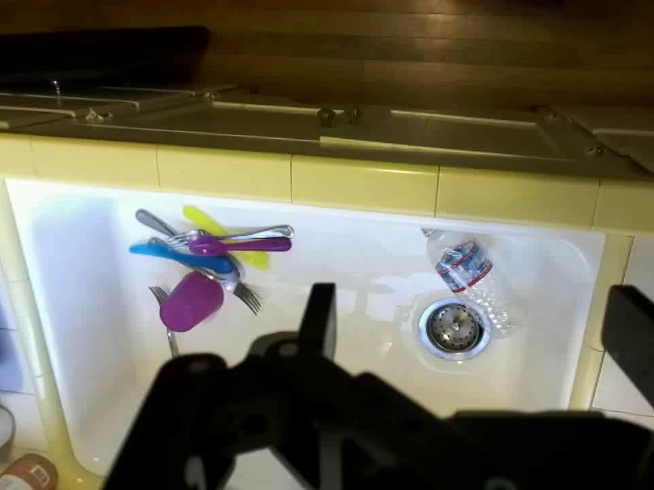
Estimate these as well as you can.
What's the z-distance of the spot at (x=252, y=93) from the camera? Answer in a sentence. The image puts the spot at (x=252, y=93) at a depth of 1384mm.
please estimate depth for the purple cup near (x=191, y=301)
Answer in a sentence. The range from the camera to the purple cup near (x=191, y=301) is 772mm.
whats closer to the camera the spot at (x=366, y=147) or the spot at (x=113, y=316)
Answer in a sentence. In this photo, of the spot at (x=366, y=147) and the spot at (x=113, y=316), the one closer to the camera is the spot at (x=366, y=147).
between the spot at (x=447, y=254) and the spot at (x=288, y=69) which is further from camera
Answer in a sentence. Depth comparison of the spot at (x=447, y=254) and the spot at (x=288, y=69): the farther is the spot at (x=288, y=69).
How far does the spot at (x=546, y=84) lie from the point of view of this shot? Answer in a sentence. The spot at (x=546, y=84) sits 1227mm from the camera.
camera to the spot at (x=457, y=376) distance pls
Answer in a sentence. Looking through the camera, the spot at (x=457, y=376) is about 779mm away.
